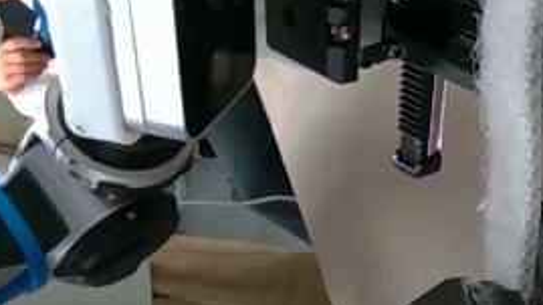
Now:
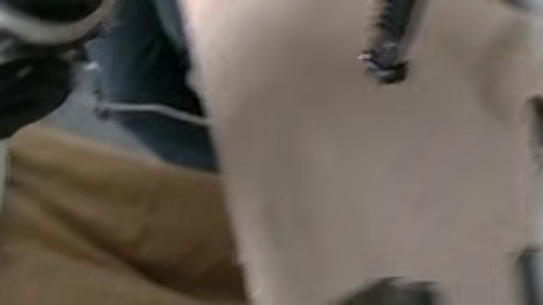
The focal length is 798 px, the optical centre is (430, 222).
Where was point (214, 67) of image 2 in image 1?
[298, 169]
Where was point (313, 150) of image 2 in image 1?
[386, 234]
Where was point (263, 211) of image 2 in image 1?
[354, 297]
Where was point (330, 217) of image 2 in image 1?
[408, 294]
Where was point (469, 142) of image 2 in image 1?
hidden
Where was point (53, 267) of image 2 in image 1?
out of view
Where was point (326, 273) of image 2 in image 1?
out of view
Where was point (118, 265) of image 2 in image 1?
out of view
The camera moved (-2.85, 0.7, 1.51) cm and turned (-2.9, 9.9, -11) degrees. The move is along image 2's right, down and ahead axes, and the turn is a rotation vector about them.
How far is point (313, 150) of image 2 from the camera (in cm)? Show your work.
Match in image 1: (386, 234)
Lens distortion: small
Without the rotation = (386, 234) rotated by (2.9, -9.9, 11) degrees = (248, 171)
Parallax in x = 248 - 313 = -65 px
Pixels from centre = 248 - 430 = -182 px
Depth = (focal length * move right - pixels from centre * move ahead) / parallax = (798 * (-2.85) - (-182) * 1.51) / (-65) = (-2274.3 - (-274.82)) / (-65) = -1999.48 / (-65) = 30.8 cm
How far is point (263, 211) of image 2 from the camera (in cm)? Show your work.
Match in image 1: (354, 297)
Lens distortion: small
Without the rotation = (354, 297) rotated by (2.9, -9.9, 11) degrees = (203, 229)
Parallax in x = 203 - 263 = -60 px
Pixels from centre = 203 - 430 = -227 px
Depth = (focal length * move right - pixels from centre * move ahead) / parallax = (798 * (-2.85) - (-227) * 1.51) / (-60) = (-2274.3 - (-342.77)) / (-60) = -1931.53 / (-60) = 32.2 cm
